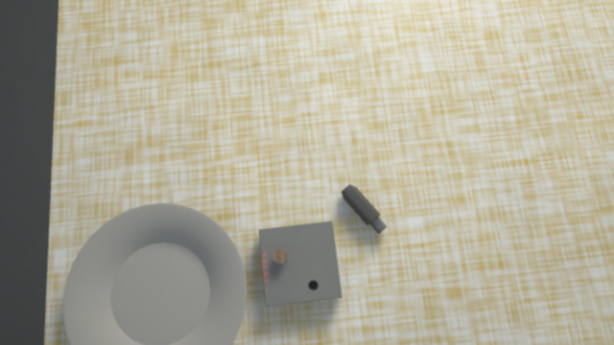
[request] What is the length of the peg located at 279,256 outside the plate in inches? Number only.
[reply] 0.3
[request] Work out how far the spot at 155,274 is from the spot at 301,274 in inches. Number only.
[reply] 4.9
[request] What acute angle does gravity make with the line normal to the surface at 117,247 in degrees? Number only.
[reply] 22
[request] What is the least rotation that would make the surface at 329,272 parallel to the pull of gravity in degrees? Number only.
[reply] 90
